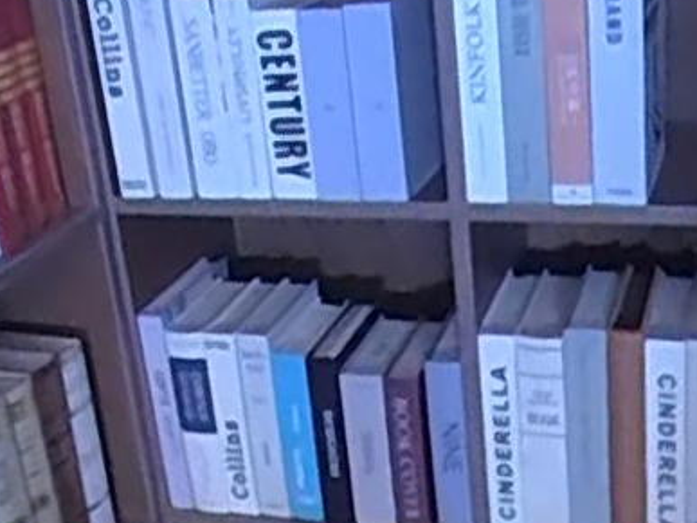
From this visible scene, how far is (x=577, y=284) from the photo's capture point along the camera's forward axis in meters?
1.290

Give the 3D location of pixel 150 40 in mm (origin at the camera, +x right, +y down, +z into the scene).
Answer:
(-199, -222, 1191)

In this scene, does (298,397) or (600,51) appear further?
(298,397)

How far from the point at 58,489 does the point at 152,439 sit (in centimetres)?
14.1

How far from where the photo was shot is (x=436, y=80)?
44.96 inches

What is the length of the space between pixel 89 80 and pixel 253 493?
51.8 centimetres

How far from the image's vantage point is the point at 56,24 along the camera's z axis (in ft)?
3.898

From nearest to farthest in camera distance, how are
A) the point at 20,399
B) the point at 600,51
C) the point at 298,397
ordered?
1. the point at 600,51
2. the point at 20,399
3. the point at 298,397

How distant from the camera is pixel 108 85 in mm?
1220

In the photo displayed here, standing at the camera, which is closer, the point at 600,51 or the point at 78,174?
the point at 600,51

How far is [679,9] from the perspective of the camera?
1.265 meters

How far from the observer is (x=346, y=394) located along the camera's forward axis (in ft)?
4.260

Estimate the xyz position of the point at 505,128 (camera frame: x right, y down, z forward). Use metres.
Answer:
(0.146, -0.123, 1.104)

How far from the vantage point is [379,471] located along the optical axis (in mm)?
1336

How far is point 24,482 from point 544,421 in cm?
53.6

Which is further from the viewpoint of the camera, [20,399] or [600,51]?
[20,399]

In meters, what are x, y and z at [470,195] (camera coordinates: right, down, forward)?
(0.118, -0.063, 1.144)

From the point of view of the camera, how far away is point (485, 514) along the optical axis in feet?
4.290

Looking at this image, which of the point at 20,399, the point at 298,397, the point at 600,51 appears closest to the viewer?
the point at 600,51

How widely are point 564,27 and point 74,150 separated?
519 millimetres

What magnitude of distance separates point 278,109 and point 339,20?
0.107 meters

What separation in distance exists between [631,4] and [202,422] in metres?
0.683

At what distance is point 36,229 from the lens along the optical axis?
1.190 m
